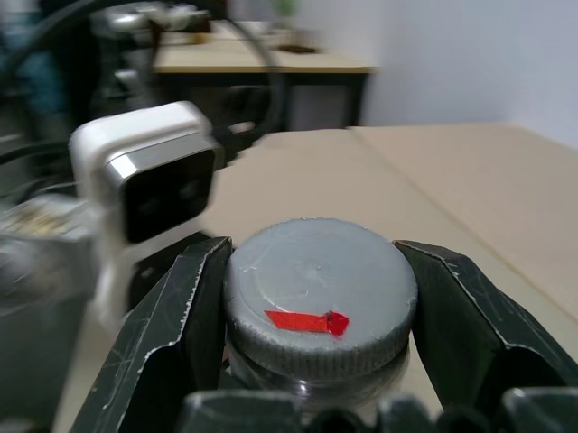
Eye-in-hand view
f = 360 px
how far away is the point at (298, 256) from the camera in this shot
Looks like 9cm.
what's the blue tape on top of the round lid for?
not sure, but the tape is red, not blue
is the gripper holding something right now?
yes, it looks like it
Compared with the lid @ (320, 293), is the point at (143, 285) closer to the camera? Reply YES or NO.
NO
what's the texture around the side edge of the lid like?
it has fine vertical ridges all the way along the visible edge.
